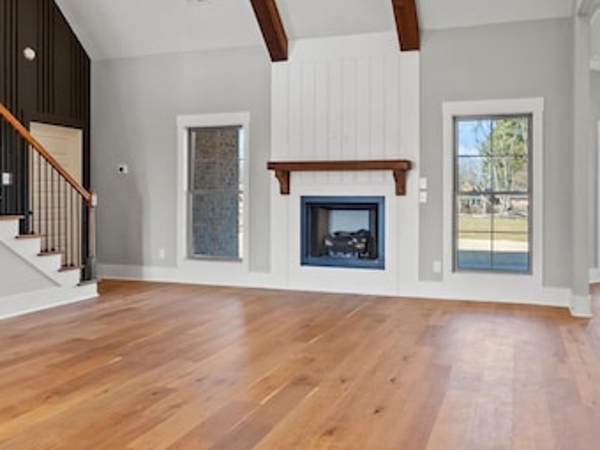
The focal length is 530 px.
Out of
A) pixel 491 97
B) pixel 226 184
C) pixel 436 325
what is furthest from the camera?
pixel 226 184

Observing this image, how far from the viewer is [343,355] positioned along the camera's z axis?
382 cm

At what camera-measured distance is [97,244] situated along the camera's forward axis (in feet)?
25.1

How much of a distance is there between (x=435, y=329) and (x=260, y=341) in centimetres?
152

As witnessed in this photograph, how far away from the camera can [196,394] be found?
10.1ft

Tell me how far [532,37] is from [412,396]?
4315 mm

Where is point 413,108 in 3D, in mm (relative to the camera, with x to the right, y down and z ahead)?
(1318, -1339, 5978)

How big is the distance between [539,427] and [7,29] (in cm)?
659

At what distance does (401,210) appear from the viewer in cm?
607

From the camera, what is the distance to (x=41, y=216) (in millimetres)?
6406

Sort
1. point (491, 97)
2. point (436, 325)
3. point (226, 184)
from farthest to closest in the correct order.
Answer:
1. point (226, 184)
2. point (491, 97)
3. point (436, 325)

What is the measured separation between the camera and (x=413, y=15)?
5637mm

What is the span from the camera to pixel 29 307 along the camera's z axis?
539cm

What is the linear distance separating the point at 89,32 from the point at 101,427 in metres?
6.06

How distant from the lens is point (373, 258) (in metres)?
6.30

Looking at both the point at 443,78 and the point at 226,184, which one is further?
the point at 226,184

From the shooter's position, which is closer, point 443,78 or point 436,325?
point 436,325

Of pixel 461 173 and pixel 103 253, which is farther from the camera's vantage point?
pixel 103 253

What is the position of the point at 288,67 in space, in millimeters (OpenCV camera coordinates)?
(-124, -1949, 6536)

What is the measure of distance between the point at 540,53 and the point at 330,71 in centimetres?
236

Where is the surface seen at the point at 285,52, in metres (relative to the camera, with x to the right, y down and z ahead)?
(-0.17, -2.13, 6.48)

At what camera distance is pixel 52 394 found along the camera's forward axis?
3138 mm

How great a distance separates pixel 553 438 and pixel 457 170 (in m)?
3.94
